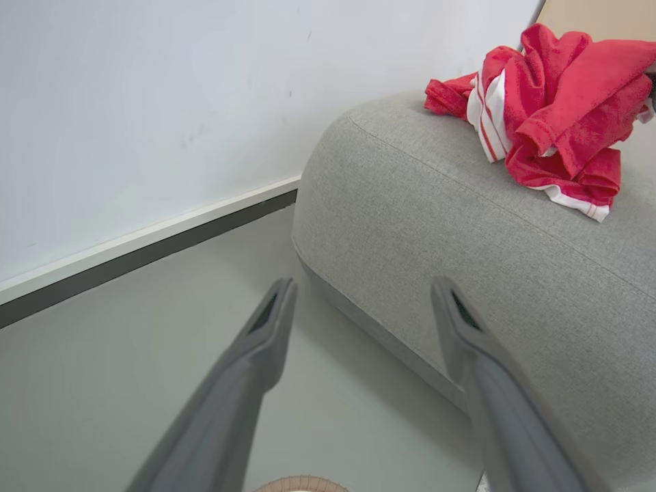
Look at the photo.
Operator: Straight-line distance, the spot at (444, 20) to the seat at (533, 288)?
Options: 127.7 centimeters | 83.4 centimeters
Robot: 83.4 centimeters
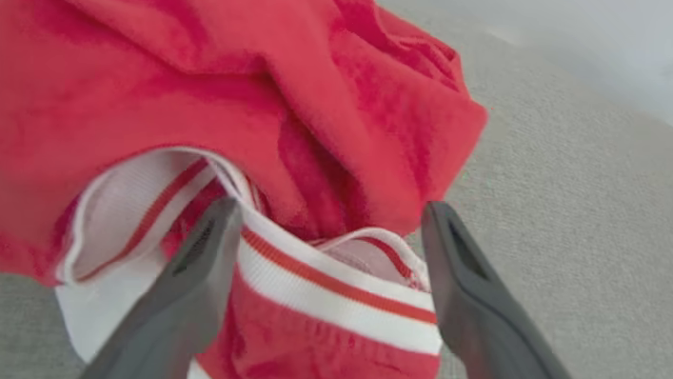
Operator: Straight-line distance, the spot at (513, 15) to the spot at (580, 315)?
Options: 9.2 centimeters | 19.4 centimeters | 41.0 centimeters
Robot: 41.0 centimeters
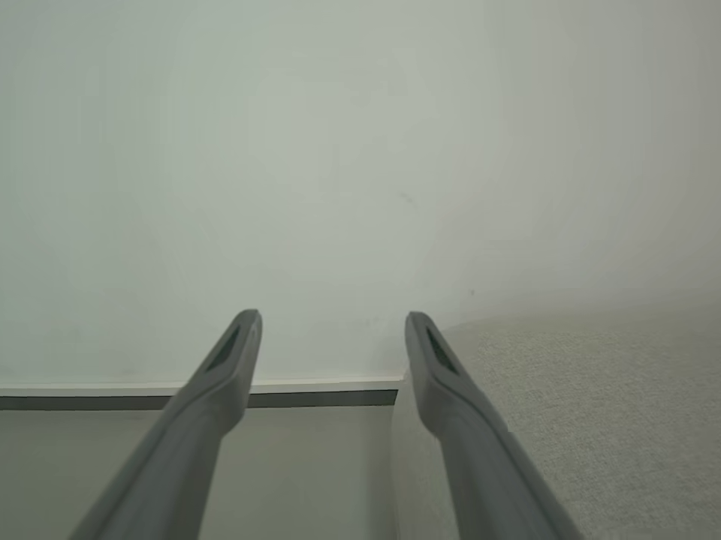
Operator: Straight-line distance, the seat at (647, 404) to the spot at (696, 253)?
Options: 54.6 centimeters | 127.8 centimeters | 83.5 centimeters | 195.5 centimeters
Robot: 54.6 centimeters
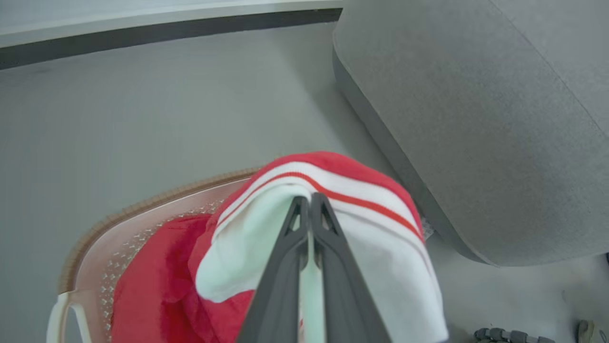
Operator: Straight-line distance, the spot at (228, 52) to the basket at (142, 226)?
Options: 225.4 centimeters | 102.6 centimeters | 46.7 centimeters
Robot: 46.7 centimeters
